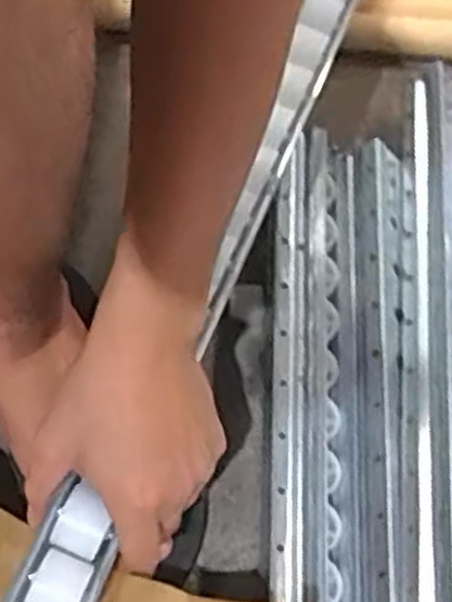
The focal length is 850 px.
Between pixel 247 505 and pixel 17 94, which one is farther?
pixel 247 505

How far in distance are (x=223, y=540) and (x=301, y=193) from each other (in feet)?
0.82

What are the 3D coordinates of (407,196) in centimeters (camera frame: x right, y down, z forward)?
(12.9, -7.2, 63.7)

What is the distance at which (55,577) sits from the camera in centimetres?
41.2

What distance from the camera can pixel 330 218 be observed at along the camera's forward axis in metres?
0.62

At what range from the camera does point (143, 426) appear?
1.337 ft

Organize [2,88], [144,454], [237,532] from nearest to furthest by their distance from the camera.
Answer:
[2,88] → [144,454] → [237,532]

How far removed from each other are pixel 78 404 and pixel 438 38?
46.7 centimetres

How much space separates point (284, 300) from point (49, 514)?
226 mm

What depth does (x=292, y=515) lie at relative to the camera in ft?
1.64

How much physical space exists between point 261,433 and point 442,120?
0.883 feet

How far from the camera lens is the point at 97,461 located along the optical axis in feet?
1.35

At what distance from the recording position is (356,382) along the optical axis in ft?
1.82

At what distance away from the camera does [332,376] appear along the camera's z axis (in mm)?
558

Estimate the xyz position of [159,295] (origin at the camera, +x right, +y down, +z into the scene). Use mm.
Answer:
(-31, -2, 405)

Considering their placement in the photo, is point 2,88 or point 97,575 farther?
point 97,575

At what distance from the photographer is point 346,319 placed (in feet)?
1.91

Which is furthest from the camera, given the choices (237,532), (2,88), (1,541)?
(237,532)

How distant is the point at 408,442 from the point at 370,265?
0.410 feet

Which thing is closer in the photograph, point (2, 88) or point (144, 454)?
point (2, 88)

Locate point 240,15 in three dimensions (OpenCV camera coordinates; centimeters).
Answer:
(0.5, -11.6, 37.9)

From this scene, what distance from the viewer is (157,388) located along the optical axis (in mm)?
412

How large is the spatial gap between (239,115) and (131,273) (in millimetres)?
84
